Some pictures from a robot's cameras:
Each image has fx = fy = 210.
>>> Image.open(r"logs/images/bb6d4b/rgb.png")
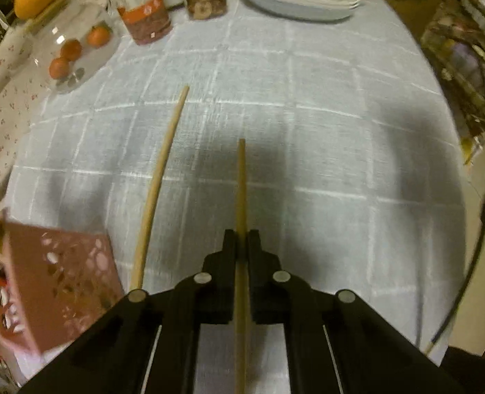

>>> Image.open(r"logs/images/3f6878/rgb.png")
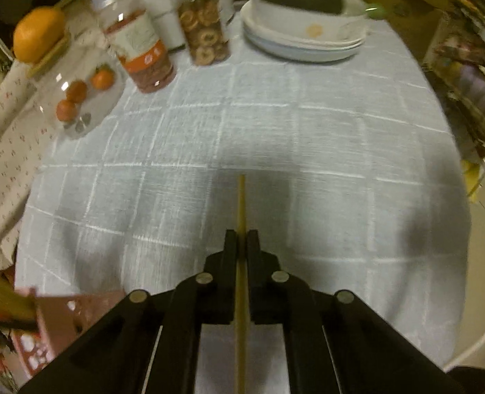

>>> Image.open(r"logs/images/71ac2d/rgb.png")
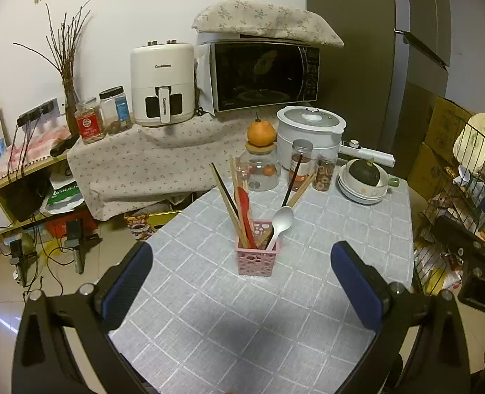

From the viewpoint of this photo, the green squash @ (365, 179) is 52 centimetres away.
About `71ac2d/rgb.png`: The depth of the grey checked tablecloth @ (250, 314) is 34 centimetres.
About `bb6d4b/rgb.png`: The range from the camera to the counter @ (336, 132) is 15 centimetres.
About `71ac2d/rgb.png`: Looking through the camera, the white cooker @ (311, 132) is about 56 centimetres away.
